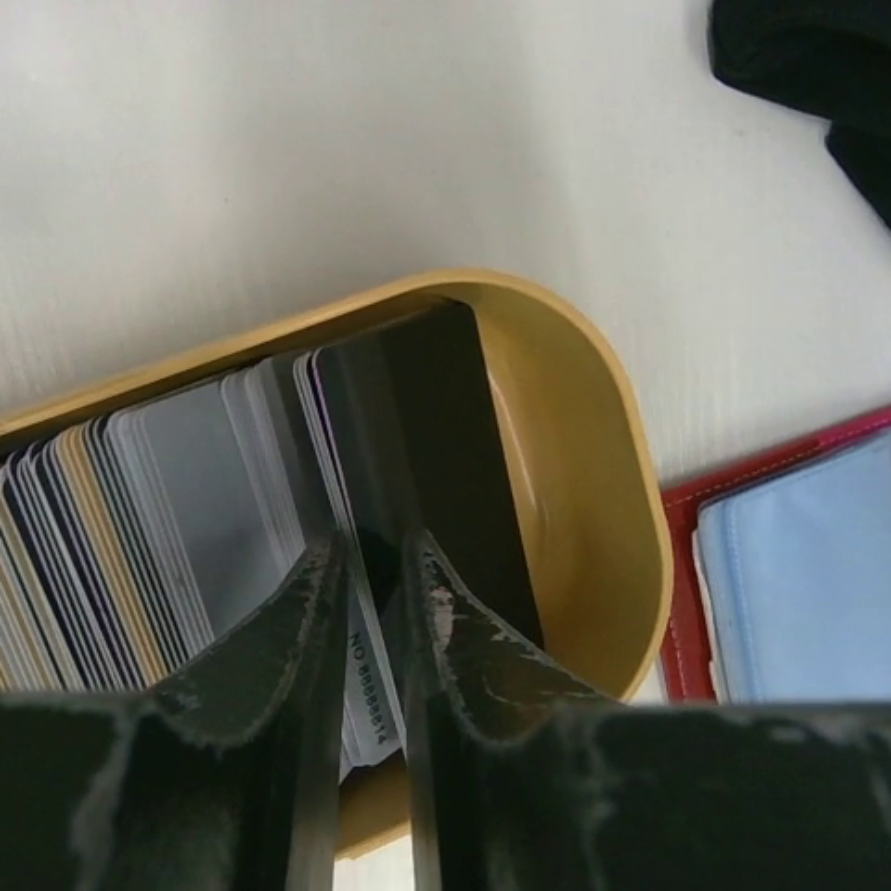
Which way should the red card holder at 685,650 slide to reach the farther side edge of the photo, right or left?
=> left
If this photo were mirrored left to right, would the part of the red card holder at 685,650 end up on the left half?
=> yes
